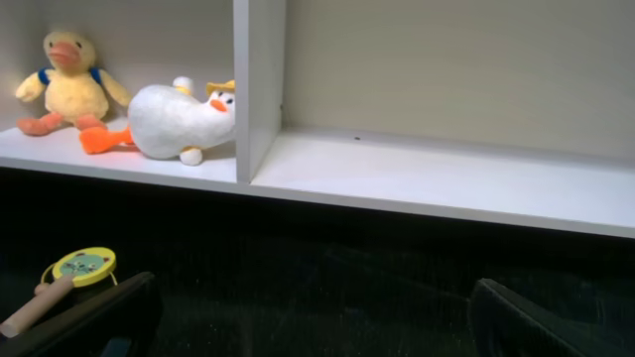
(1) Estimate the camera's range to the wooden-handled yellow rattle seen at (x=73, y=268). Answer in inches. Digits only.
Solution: 11.5
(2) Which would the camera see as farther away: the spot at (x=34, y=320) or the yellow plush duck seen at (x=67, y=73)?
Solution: yellow plush duck seen at (x=67, y=73)
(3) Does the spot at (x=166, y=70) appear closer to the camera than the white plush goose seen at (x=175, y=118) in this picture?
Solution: no
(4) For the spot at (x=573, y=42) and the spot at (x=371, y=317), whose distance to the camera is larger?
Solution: spot at (x=573, y=42)
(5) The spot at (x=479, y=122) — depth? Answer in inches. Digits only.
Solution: 18.7
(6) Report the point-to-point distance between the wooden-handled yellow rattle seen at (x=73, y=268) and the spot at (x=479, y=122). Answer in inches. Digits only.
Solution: 20.6
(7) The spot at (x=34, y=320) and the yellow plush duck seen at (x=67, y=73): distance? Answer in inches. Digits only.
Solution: 11.0
